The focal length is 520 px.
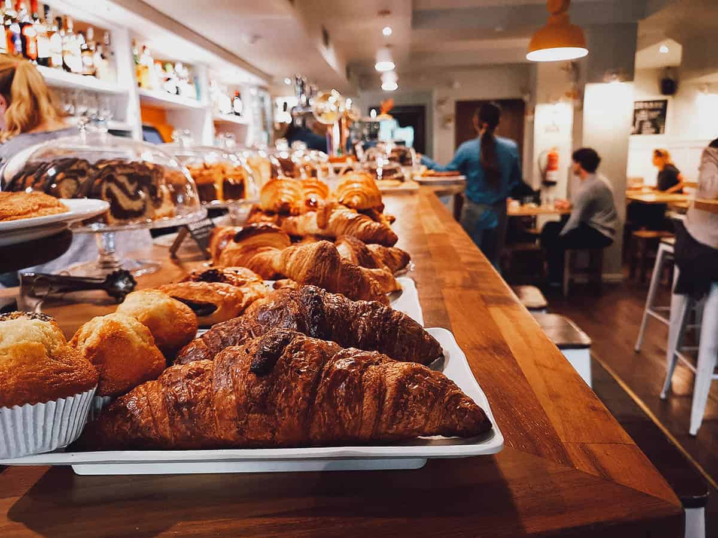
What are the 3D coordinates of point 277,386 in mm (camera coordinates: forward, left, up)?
(539, 84, -122)

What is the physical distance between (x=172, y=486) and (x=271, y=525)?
4.9 inches

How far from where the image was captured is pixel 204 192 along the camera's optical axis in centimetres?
202

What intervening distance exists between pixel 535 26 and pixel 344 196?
6.34 meters

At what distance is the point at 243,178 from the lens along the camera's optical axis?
6.87ft

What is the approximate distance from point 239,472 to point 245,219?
1753 millimetres

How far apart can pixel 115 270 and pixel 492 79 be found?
1125 cm

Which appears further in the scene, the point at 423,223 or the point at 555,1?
the point at 555,1

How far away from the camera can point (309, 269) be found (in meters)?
0.97

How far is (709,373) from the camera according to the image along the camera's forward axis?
287cm

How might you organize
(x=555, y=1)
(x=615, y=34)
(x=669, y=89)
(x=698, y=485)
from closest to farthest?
(x=698, y=485) → (x=555, y=1) → (x=615, y=34) → (x=669, y=89)

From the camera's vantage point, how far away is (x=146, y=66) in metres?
4.49

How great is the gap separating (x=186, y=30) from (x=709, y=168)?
13.6 feet

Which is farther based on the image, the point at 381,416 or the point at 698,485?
the point at 698,485

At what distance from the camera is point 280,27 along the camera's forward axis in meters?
4.66

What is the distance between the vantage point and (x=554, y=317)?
229 centimetres

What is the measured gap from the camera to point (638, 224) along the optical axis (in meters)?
7.41

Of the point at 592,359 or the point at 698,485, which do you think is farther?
the point at 592,359

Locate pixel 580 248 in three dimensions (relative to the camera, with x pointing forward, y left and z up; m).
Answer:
(6.50, -2.76, 0.26)

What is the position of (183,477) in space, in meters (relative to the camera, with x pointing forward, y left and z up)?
(0.57, 0.19, -0.23)

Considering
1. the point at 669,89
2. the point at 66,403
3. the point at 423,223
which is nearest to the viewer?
the point at 66,403

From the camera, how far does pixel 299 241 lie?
5.43ft

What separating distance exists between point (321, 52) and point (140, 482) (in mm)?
6087
